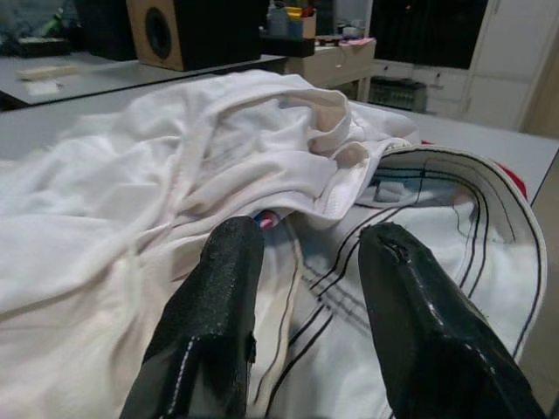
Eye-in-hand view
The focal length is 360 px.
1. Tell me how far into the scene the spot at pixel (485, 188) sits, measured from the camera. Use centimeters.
21.6 cm.
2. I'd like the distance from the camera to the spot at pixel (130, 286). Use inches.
6.4 in.
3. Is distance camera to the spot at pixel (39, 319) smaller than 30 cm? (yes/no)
Yes.
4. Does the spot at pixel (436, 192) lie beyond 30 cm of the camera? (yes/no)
No.
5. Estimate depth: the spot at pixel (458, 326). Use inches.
2.4 in.
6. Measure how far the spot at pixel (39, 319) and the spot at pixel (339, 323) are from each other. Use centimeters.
14.2 cm.
